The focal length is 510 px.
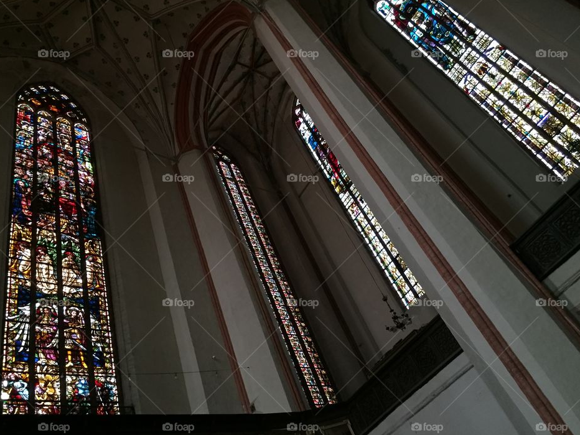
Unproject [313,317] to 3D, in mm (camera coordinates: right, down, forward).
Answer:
(554, 2361, 12121)

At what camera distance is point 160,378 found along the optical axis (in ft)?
29.3

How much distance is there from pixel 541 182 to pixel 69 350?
8.40 m

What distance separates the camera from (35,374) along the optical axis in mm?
7830

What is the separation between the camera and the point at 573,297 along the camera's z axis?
5424mm

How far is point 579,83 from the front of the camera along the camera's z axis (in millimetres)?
7624

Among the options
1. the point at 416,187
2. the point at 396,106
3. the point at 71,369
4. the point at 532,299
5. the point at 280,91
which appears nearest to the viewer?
the point at 532,299

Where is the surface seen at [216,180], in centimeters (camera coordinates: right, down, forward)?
(-175, -88, 1224)

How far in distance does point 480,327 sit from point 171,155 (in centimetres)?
944

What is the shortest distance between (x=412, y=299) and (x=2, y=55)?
11.1 metres

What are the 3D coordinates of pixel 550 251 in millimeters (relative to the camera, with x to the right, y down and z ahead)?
(2971, 383, 5825)

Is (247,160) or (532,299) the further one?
(247,160)

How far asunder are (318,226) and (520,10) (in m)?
7.18

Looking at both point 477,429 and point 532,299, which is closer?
point 532,299

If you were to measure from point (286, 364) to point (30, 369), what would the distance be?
401 centimetres

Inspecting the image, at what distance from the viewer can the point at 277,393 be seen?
8334 mm

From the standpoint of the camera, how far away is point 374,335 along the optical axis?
37.2 ft

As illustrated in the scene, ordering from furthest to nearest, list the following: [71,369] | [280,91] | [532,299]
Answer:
[280,91] → [71,369] → [532,299]

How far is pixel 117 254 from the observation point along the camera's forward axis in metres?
10.4

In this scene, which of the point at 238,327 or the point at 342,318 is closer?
the point at 238,327

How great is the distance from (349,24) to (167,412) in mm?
10053

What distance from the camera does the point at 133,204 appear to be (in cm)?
1185

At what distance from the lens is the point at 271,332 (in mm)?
9176
